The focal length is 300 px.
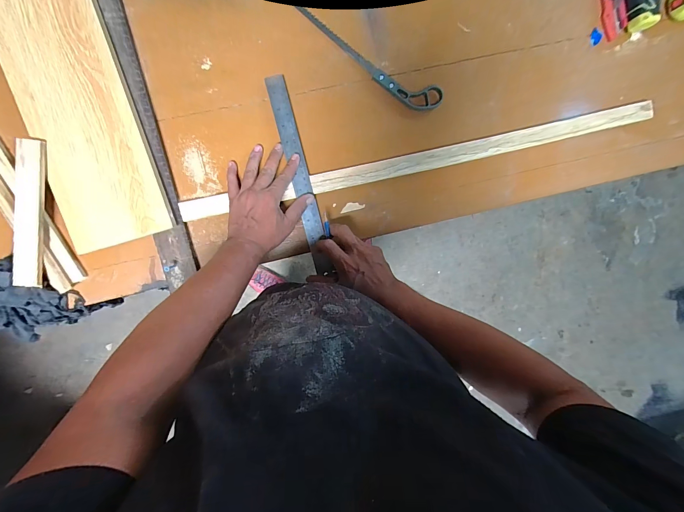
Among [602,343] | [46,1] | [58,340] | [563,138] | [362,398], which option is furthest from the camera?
[602,343]

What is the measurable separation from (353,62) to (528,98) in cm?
29.6

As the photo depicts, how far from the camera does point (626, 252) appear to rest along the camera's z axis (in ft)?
4.538

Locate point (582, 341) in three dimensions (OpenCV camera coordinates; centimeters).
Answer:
(114.0, 40.6, 143.6)

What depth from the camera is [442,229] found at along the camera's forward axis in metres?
1.313

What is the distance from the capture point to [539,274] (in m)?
1.392

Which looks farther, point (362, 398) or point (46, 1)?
point (46, 1)

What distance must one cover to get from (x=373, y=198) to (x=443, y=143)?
0.480 ft

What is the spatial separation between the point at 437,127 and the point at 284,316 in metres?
0.401

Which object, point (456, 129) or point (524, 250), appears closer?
point (456, 129)

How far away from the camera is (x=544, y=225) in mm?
1354

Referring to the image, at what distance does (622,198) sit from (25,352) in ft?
8.335

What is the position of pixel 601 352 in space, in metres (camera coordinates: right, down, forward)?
(1.244, 0.462, 1.450)

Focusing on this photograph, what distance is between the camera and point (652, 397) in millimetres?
1472

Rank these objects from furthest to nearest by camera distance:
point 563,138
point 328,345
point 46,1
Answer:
1. point 563,138
2. point 46,1
3. point 328,345

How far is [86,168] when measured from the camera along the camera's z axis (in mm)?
441

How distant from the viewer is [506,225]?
134.8 centimetres

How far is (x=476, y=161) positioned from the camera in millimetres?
510

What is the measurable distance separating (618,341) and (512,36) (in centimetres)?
161.1

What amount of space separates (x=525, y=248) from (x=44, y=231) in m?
1.569

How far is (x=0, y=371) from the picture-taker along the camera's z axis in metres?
1.090

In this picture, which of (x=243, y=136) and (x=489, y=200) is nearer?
(x=243, y=136)

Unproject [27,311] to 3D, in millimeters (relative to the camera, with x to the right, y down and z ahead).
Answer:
(-466, 82, 448)
